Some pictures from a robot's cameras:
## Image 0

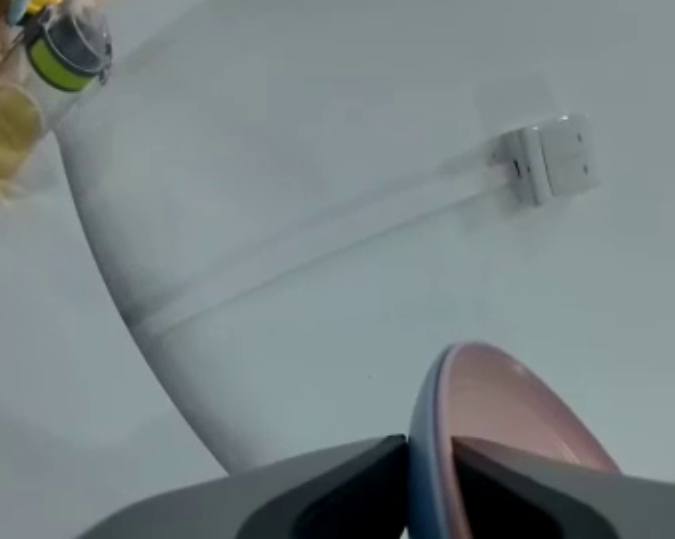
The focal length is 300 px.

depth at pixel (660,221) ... 10.7 inches
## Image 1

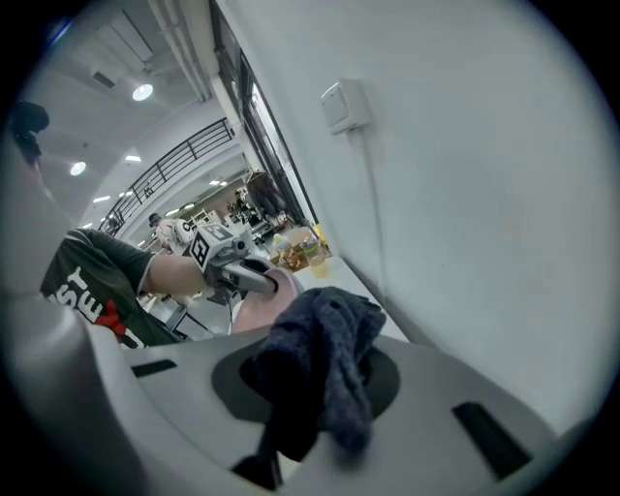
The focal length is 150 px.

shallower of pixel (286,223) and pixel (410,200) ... pixel (410,200)
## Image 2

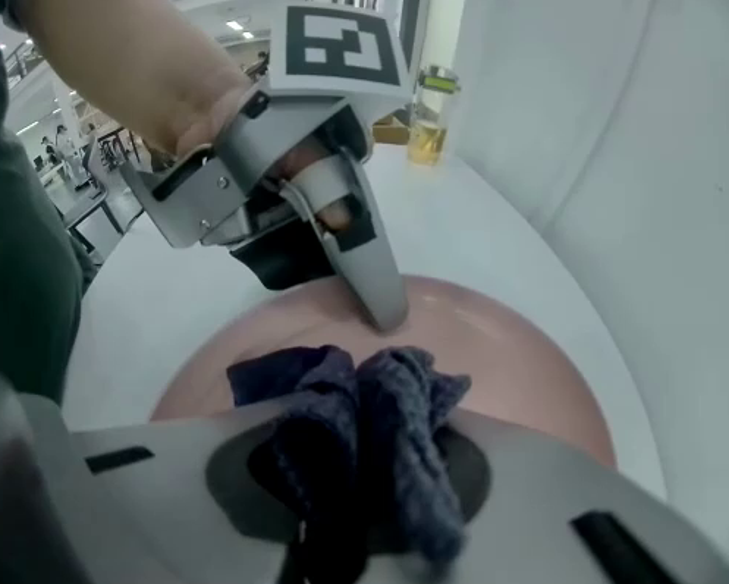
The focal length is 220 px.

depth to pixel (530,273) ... 9.2 inches
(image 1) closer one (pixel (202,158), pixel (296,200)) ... pixel (296,200)
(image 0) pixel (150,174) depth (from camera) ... 12.6 inches
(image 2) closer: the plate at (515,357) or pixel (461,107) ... the plate at (515,357)
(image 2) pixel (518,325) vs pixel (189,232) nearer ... pixel (189,232)
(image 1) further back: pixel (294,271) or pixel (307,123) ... pixel (294,271)
